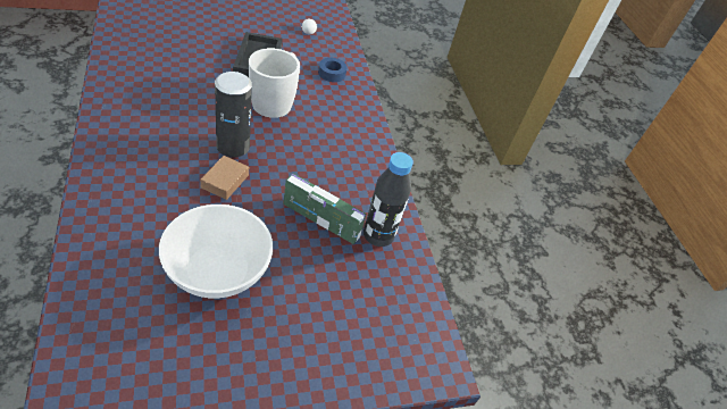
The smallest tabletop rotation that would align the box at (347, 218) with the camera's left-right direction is 30°.
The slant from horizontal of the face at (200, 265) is 0°.
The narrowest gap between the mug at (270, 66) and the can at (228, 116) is 6.4 cm.
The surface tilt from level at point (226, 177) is 0°.
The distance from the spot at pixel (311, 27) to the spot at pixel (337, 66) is 12.2 cm.
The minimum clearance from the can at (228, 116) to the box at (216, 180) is 1.4 cm.
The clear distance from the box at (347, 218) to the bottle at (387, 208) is 0.7 cm.
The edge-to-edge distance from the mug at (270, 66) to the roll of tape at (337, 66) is 6.7 cm.
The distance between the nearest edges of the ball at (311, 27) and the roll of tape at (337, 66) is 9.9 cm.
